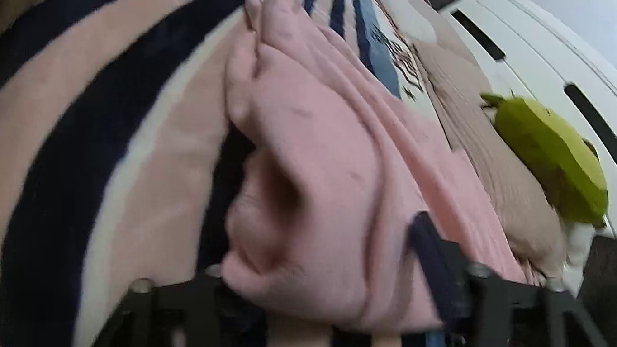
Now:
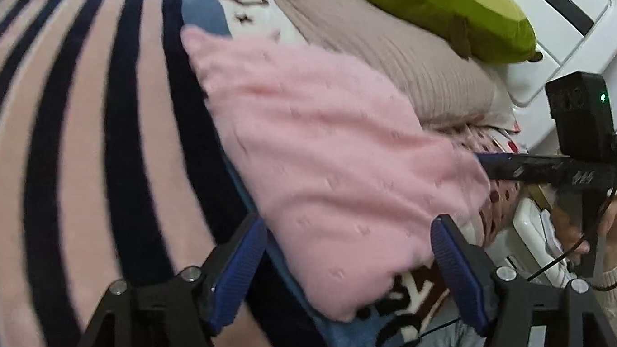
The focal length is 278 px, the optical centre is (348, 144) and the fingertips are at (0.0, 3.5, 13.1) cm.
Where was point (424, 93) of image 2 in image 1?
[519, 217]
